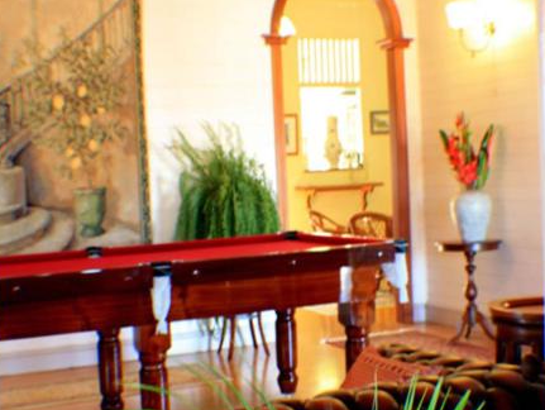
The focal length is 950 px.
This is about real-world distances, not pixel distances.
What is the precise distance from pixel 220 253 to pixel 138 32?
2.35 meters

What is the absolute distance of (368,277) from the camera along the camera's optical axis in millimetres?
4719

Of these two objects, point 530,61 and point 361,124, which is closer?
point 530,61

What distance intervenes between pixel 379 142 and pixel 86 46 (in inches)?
208

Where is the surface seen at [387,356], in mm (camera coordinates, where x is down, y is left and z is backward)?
(452, -344, -2826)

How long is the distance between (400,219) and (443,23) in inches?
61.0

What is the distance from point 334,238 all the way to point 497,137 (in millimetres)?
2103

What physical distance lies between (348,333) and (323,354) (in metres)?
1.59

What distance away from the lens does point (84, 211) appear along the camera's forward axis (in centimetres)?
647

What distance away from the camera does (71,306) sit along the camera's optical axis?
412 centimetres

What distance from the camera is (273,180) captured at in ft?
23.1

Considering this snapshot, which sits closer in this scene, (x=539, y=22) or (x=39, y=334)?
(x=539, y=22)

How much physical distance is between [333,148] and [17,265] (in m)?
6.61

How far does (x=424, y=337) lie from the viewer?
6837 mm

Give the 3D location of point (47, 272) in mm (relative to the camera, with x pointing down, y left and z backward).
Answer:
(297, 985, -4220)

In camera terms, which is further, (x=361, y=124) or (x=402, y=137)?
(x=361, y=124)

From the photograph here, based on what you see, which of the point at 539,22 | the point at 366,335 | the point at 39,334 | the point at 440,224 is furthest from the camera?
the point at 440,224

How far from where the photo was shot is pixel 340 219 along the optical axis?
10.9 meters

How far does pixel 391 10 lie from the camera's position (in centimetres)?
750

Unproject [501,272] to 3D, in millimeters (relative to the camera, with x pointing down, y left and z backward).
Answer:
(480, -1627, -6706)

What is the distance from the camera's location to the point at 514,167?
6.54 meters

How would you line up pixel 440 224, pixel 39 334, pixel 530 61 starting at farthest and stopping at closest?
pixel 440 224 > pixel 530 61 > pixel 39 334

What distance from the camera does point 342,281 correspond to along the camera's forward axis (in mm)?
4647
